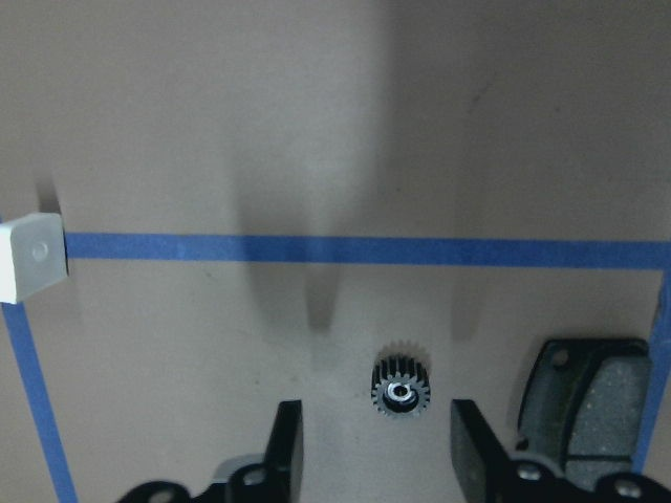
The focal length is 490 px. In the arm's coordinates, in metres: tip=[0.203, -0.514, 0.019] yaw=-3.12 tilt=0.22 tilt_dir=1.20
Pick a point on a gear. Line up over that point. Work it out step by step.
Gear: at (399, 390)
Spot straight below the gripper: (376, 391)
Error right in the image ~ 0.008 m
Error up in the image ~ -0.001 m
Image right, in the arm's axes = (cos(yaw), sin(yaw)) = (cos(-3.12), sin(-3.12)) = (-1.000, -0.022)
Image up, in the arm's axes = (-sin(yaw), cos(yaw)) = (0.022, -1.000)
Move = error right * image right + error up * image up = 0.008 * (-1.000, -0.022) + (-0.001) * (0.022, -1.000) = (-0.008, 0.001) m
Target = tip + move = (0.203, -0.514) + (-0.008, 0.001) = (0.195, -0.513) m
Distance to move = sqrt((-0.008)**2 + 0.001**2) = 0.008 m
Lined up before moving (within 0.02 m)? 0.008 < 0.02, so yes
